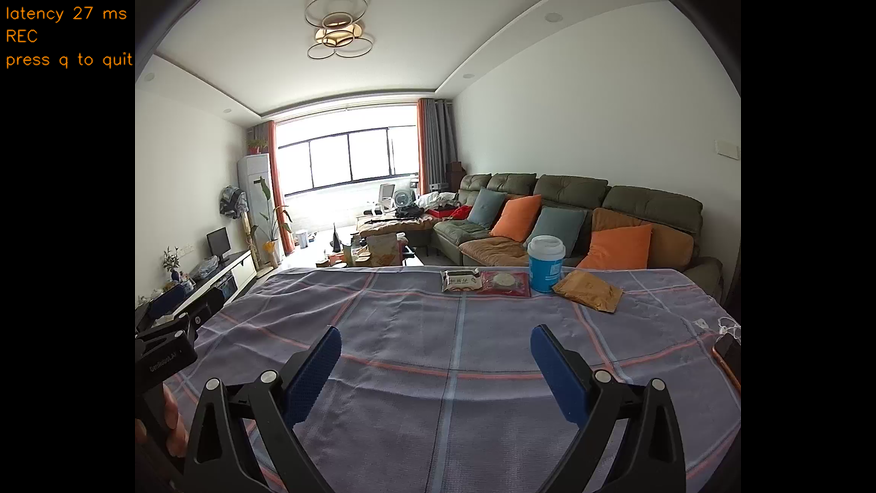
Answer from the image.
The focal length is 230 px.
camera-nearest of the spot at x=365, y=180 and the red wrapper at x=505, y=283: The red wrapper at x=505, y=283.
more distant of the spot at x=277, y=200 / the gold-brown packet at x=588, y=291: The spot at x=277, y=200.
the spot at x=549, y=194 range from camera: 1.61 m.
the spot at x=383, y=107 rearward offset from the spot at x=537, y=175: 1.29 m.
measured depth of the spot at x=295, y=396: 0.06 m.
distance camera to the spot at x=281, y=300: 0.33 m.
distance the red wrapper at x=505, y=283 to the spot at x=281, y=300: 0.37 m.
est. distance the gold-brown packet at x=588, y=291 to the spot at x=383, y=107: 4.16 m.
